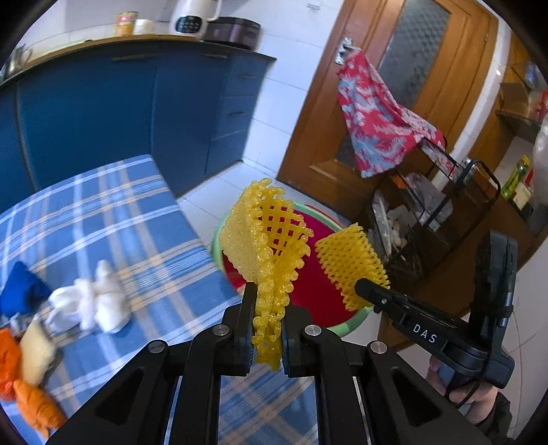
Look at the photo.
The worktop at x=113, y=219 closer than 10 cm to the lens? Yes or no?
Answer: no
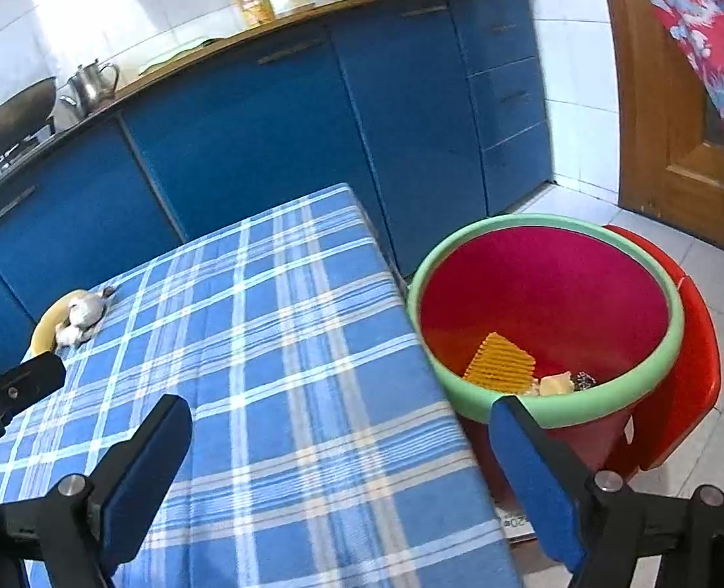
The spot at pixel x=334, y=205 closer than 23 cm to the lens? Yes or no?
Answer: no
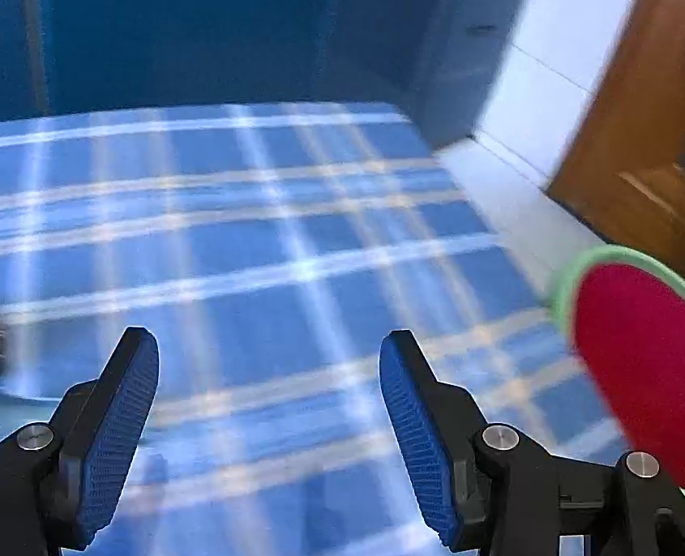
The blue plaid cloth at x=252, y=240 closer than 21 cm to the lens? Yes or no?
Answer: no
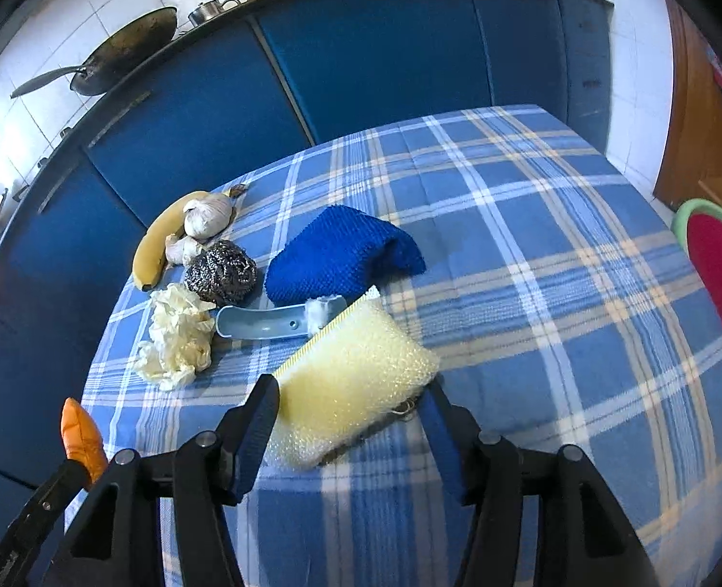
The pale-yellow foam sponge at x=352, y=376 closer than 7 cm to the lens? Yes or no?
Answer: no
